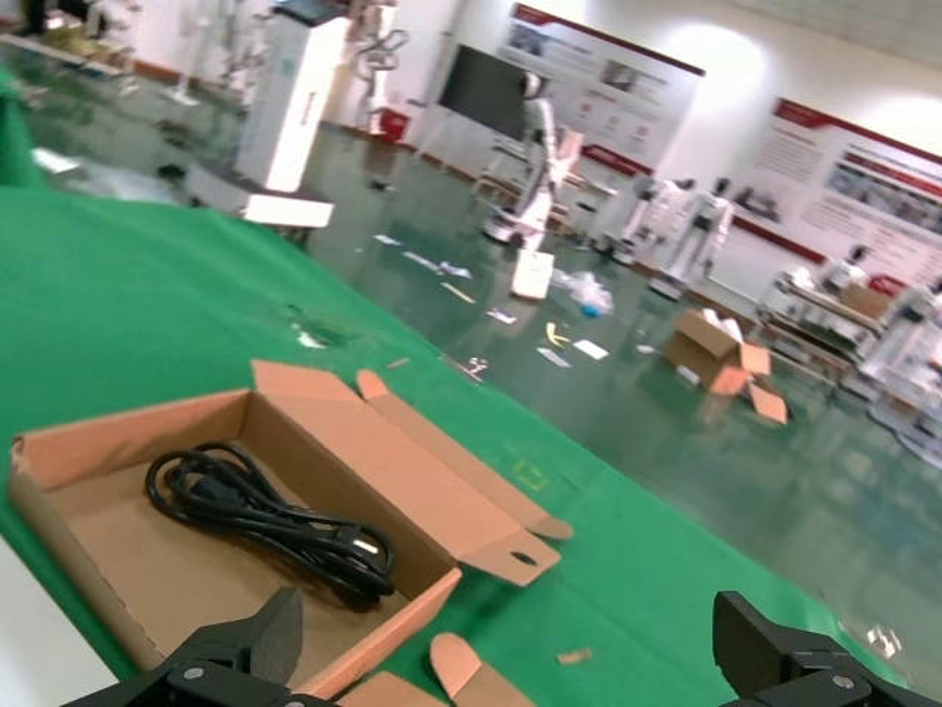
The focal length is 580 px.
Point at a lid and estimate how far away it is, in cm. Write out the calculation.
Position in the image: (387, 460)
Opposite edges: (265, 362), (534, 578)
Size in the image = sqrt((534 - 265)^2 + (578 - 362)^2) = 345 px
Physical size: about 32.0 cm
Distance from the camera = focal length * physical size / size in the image = 580 * 32.0 / 345 = 53.8 cm
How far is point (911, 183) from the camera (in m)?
5.39
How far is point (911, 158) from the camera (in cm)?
535.7
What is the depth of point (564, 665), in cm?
44.6
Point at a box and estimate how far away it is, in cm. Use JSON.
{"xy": [158, 578], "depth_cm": 36.4}
